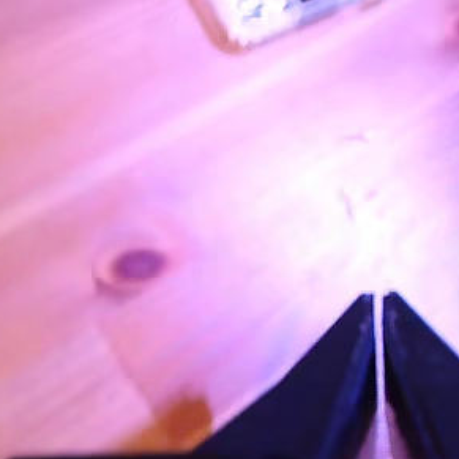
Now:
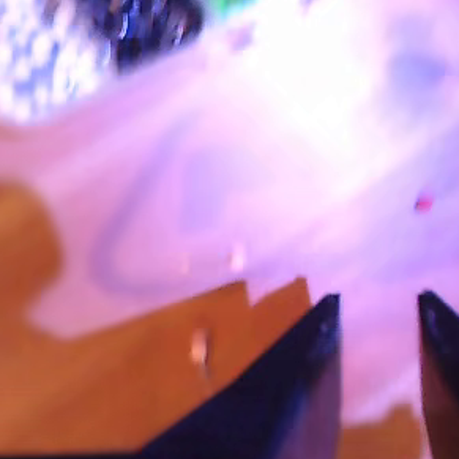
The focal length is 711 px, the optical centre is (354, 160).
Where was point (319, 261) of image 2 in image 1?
[418, 143]
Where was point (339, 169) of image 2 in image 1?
[428, 86]
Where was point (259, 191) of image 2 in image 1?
[378, 96]
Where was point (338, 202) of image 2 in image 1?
[428, 106]
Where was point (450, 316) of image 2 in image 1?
on the gripper
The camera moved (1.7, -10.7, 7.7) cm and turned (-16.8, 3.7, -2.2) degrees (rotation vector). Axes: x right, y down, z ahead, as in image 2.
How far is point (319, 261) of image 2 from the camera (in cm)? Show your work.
In image 1: (418, 143)
Lens distortion: small
Corrected for the turn = (418, 143) rotated by (16.8, -3.7, 2.2) degrees = (378, -71)
Shift in y = -71 − 261 = -332 px
Pixels from centre = -71 − 160 = -231 px
Depth = (focal length × move down − pixels from centre × move ahead) / shift = (711 × (-10.7) − (-231) × 7.7) / (-332) = (-7607.7 − (-1778.7)) / (-332) = -5829 / (-332) = 17.6 cm
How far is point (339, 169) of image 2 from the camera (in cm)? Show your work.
In image 1: (428, 86)
Lens distortion: small
Corrected for the turn = (428, 86) rotated by (16.8, -3.7, 2.2) degrees = (393, -135)
Shift in y = -135 − 169 = -304 px
Pixels from centre = -135 − 160 = -295 px
Depth = (focal length × move down − pixels from centre × move ahead) / shift = (711 × (-10.7) − (-295) × 7.7) / (-304) = (-7607.7 − (-2271.5)) / (-304) = -5336.2 / (-304) = 17.6 cm
